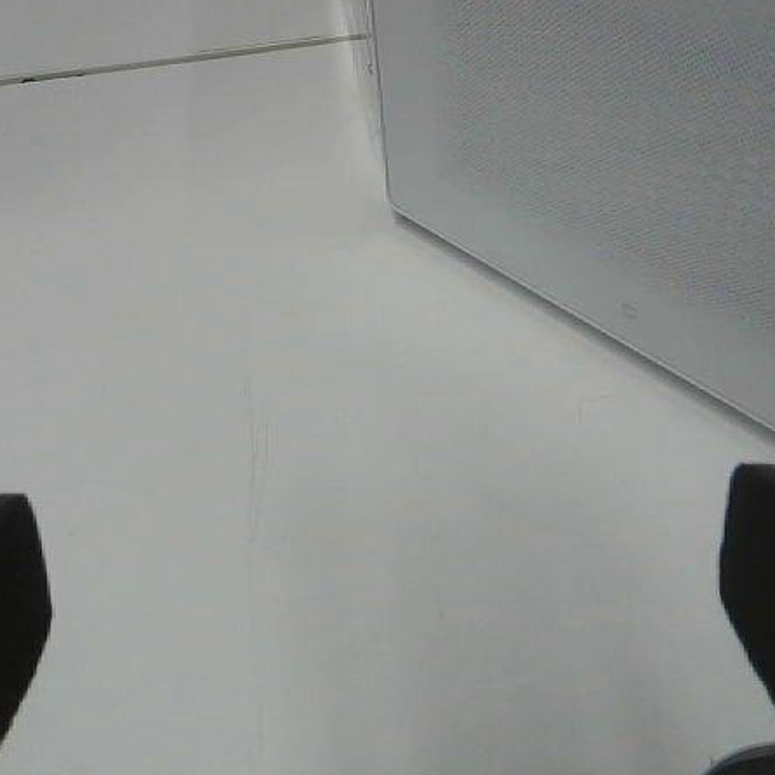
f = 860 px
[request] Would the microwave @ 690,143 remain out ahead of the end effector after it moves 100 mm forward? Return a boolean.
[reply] true
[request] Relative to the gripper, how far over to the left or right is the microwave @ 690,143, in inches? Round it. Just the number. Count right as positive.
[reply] 5
